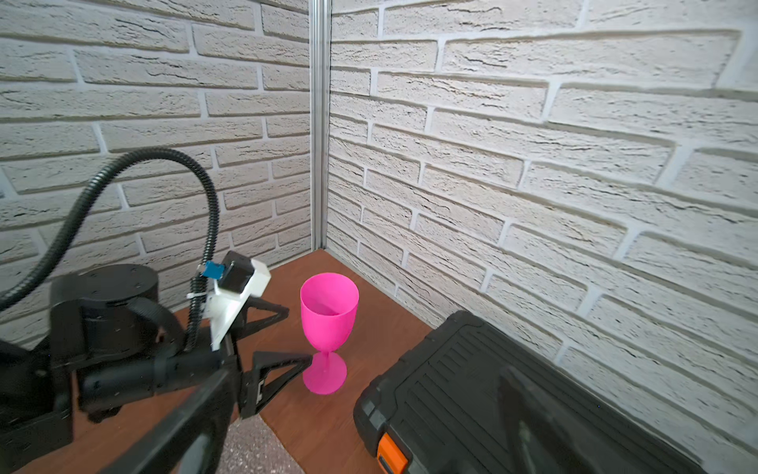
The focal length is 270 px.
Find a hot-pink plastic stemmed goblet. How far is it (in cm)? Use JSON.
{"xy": [330, 290], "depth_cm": 42.9}
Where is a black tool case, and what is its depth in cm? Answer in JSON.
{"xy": [430, 402], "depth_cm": 34.8}
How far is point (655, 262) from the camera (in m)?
0.325
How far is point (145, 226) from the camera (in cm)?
51.2
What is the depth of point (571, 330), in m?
0.407
